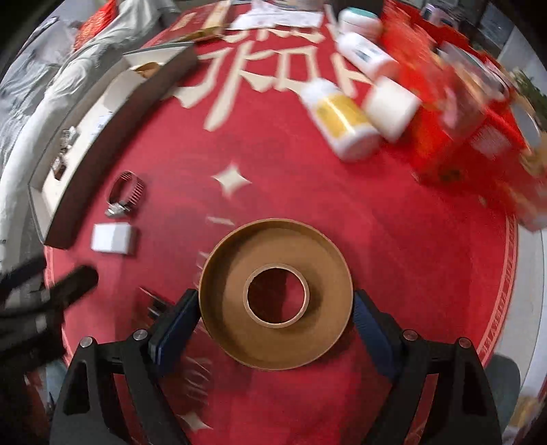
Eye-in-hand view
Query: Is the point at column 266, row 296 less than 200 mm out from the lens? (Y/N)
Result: Y
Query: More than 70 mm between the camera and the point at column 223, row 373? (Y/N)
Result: Y
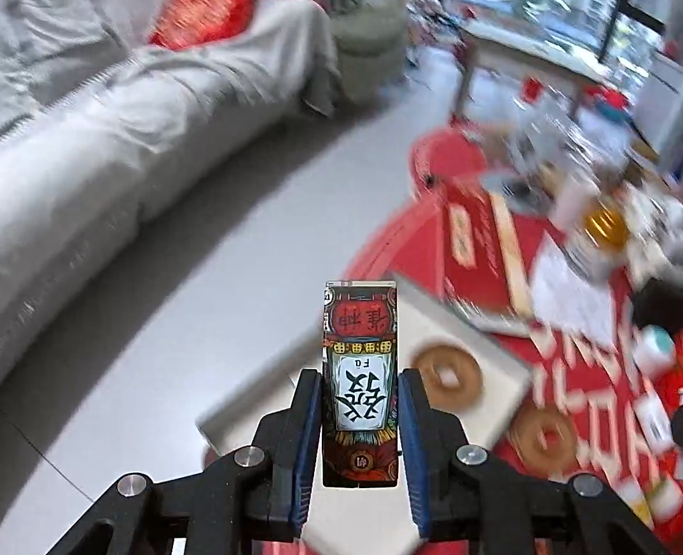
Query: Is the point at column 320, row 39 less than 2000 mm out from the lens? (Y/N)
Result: Y
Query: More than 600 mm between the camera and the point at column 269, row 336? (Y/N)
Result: Y
